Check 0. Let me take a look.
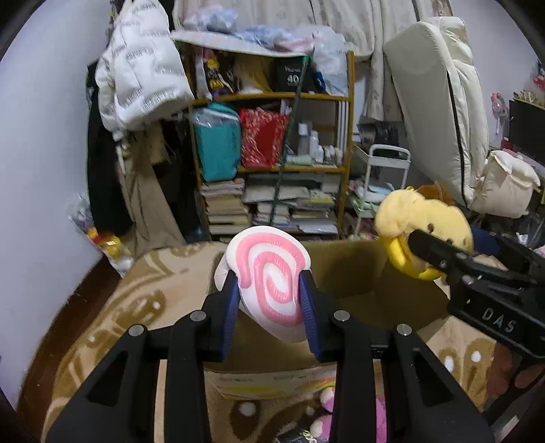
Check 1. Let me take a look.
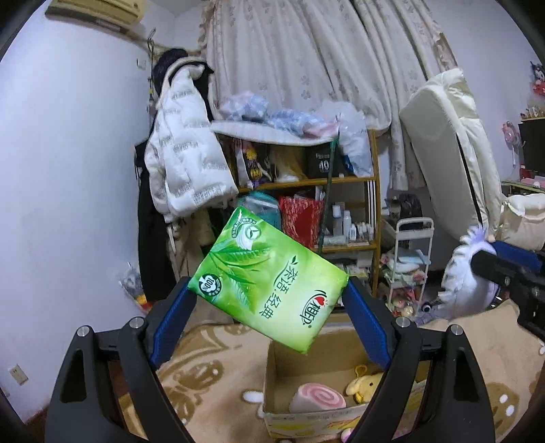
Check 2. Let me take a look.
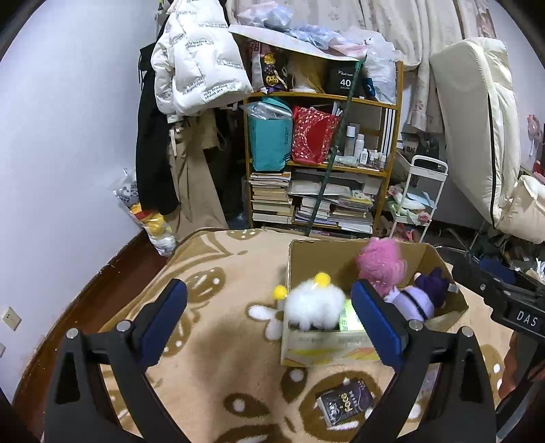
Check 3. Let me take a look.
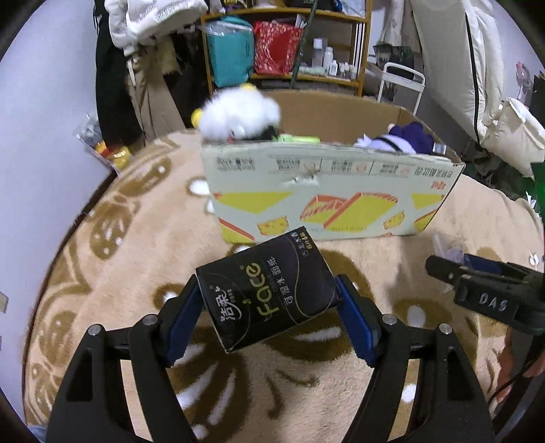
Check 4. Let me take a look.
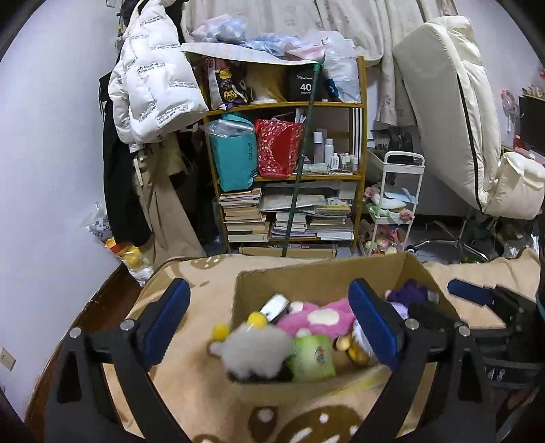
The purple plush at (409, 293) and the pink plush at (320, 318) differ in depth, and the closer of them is the purple plush.
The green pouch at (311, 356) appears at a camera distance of 163 millimetres.
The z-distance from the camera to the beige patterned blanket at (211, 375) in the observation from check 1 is 331 millimetres.
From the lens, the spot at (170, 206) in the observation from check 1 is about 729 millimetres away.
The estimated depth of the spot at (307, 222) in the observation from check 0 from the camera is 1047 millimetres.
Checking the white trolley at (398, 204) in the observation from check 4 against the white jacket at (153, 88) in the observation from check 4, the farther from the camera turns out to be the white trolley.
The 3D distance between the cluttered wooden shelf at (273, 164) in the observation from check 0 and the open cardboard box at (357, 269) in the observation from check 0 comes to 693 millimetres.
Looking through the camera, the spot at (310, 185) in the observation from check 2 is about 1011 millimetres away.
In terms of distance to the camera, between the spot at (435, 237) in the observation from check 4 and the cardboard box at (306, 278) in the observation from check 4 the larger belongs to the spot at (435, 237) in the observation from check 4.
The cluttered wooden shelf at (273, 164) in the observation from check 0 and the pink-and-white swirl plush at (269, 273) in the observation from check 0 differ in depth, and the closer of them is the pink-and-white swirl plush.
